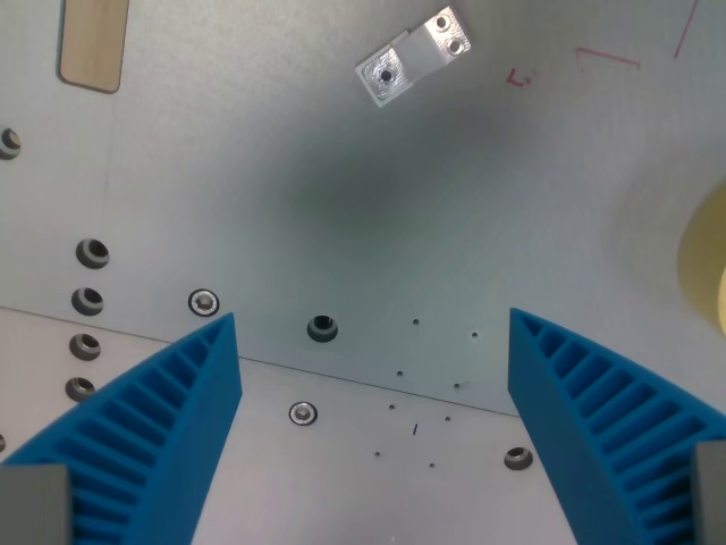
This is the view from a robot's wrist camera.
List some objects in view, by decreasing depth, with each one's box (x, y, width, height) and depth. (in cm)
1. wooden board: [59, 0, 70, 93]; 34.0 cm
2. silver metal bracket: [356, 7, 115, 100]; 32.3 cm

